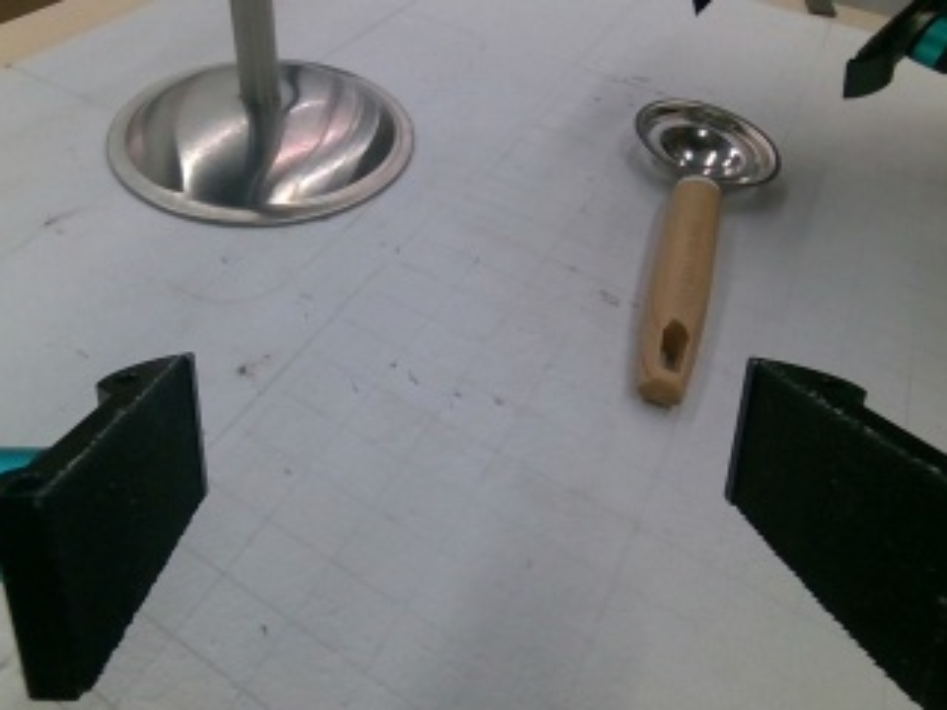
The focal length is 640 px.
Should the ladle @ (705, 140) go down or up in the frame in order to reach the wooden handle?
down
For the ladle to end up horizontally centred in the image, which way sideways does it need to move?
left
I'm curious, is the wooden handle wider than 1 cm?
yes
